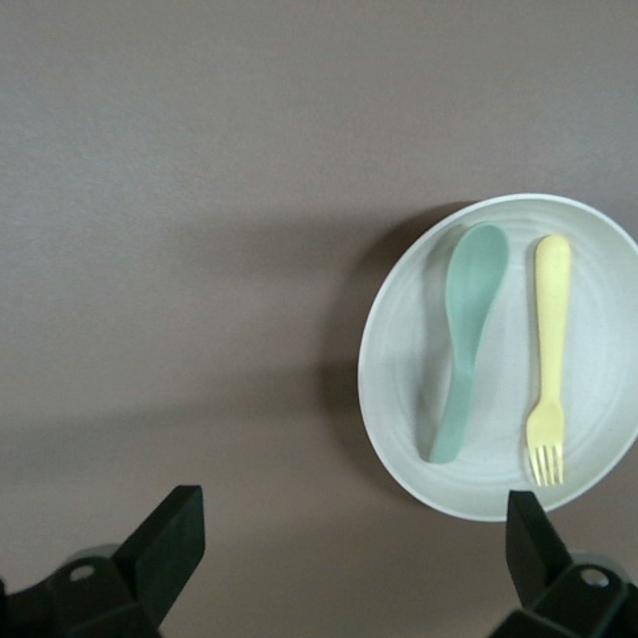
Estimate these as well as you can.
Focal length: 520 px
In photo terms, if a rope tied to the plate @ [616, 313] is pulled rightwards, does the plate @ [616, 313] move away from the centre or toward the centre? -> away from the centre
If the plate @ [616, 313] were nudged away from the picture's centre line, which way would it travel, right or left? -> right
